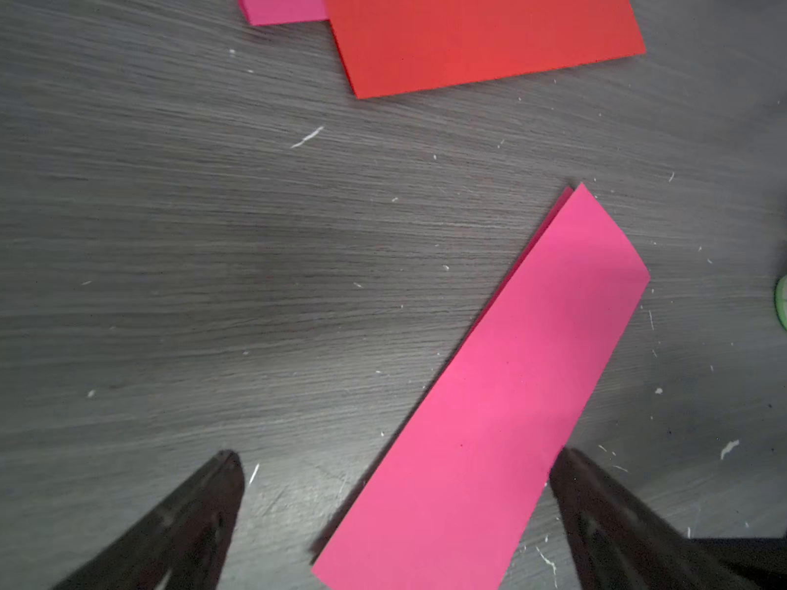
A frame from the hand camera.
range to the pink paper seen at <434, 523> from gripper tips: 0.136 m
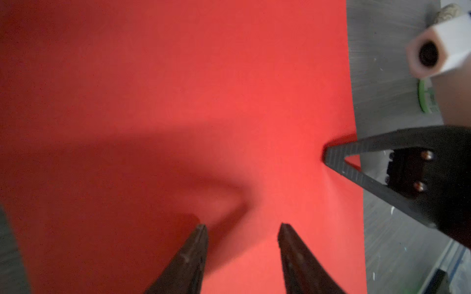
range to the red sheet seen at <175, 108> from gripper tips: 0.076 m
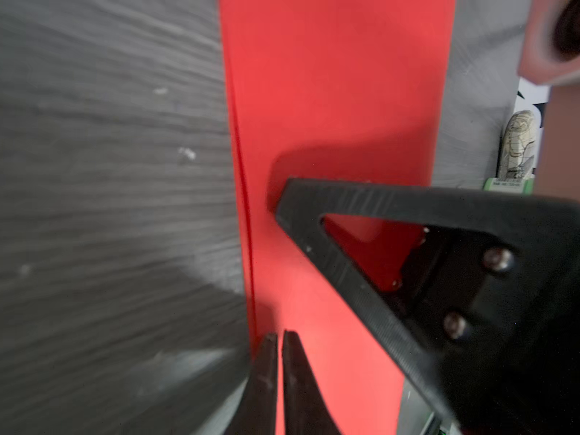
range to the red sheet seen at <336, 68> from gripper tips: 0.101 m
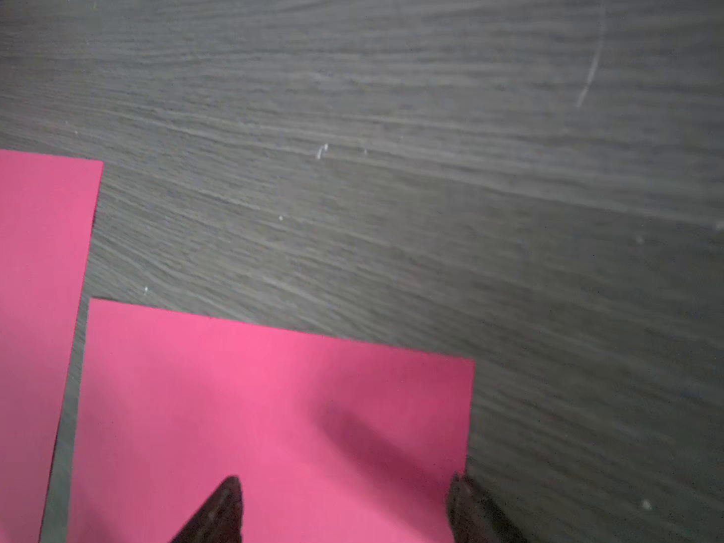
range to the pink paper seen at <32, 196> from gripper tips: 0.276 m
